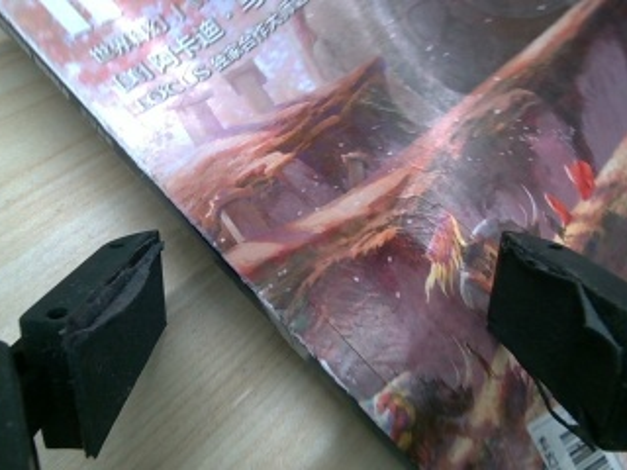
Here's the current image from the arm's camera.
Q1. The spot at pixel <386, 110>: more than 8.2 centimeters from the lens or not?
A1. Yes.

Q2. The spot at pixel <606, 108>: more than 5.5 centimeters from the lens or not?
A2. Yes.

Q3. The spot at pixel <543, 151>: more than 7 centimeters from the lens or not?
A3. Yes.

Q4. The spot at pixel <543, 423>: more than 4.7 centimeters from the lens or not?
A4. Yes.

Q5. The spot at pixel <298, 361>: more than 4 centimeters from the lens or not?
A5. Yes.

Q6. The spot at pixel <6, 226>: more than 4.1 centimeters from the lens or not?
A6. Yes.

